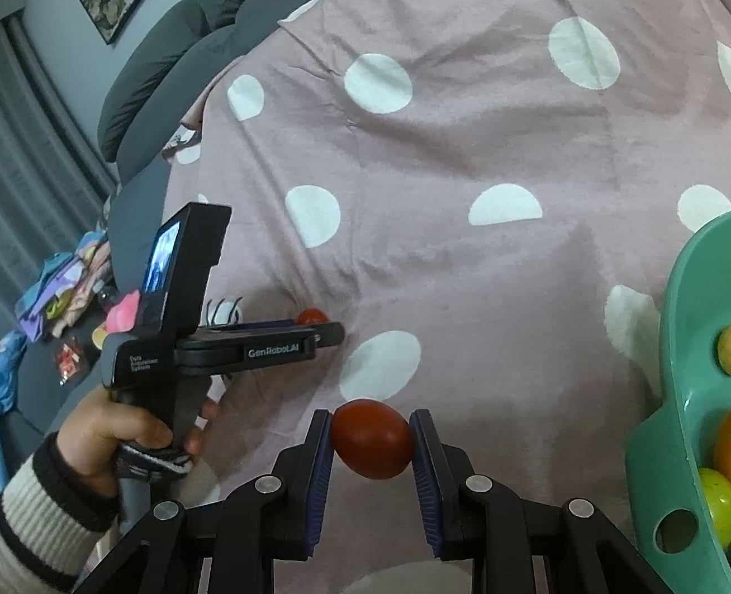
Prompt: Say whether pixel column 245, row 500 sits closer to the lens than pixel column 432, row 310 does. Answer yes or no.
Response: yes

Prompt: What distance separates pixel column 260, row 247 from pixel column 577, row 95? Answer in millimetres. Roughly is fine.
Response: About 358 mm, straight-line.

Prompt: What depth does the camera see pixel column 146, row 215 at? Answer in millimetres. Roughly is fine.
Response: It's about 642 mm away.

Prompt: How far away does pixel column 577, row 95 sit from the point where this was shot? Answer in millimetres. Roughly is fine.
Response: I'd say 226 mm.

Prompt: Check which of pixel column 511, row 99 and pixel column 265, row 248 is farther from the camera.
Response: I think pixel column 265, row 248.

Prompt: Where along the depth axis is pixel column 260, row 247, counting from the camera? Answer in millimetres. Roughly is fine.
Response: It's about 369 mm away.

